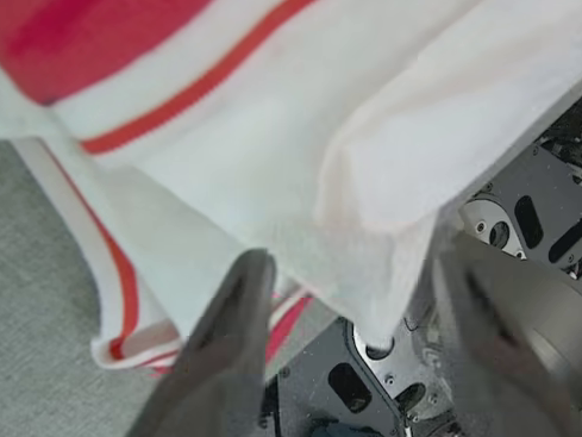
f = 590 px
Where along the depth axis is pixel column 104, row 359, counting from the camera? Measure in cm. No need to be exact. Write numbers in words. fourteen centimetres
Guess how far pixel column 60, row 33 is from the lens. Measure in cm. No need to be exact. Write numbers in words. nine centimetres
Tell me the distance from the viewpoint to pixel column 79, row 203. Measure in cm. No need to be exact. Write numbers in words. twelve centimetres
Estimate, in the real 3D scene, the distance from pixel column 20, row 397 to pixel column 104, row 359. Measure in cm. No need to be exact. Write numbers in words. two centimetres
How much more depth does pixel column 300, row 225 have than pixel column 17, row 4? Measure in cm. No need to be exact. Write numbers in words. three centimetres
